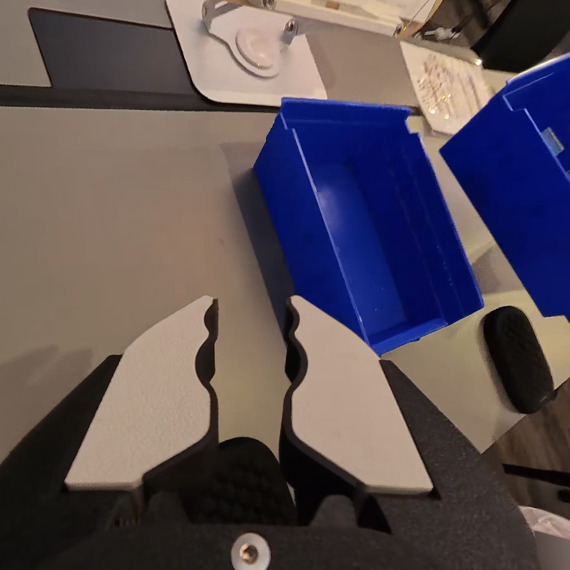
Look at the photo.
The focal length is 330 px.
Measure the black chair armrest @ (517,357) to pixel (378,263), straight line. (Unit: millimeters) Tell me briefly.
The straight-line distance between the black chair armrest @ (517,357) and pixel (378,263) is 314 mm.
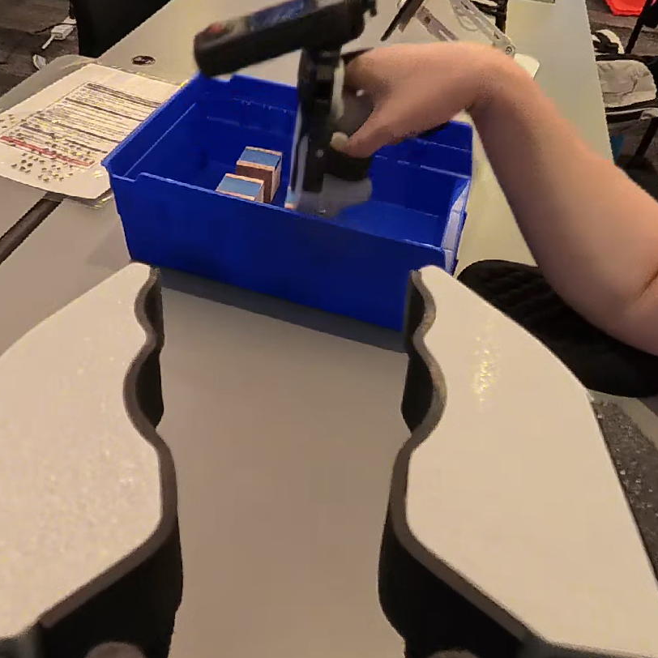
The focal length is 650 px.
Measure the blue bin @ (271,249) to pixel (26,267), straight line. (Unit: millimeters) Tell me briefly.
The straight-line distance between the blue bin @ (271,249) and pixel (26,267) is 222 mm.
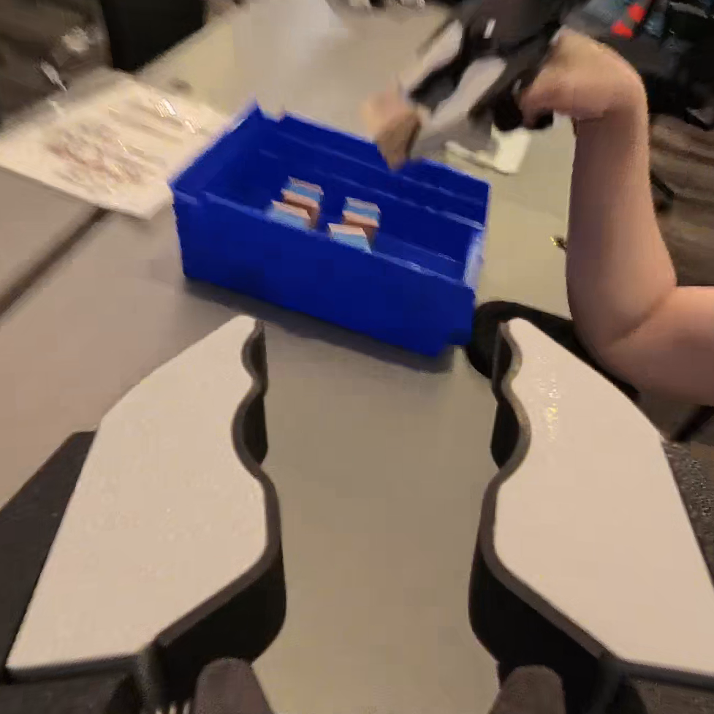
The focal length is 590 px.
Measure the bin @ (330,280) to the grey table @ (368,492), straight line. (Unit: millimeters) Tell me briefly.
The straight-line distance between the bin @ (330,280) and the grey table @ (368,492) is 196 mm.
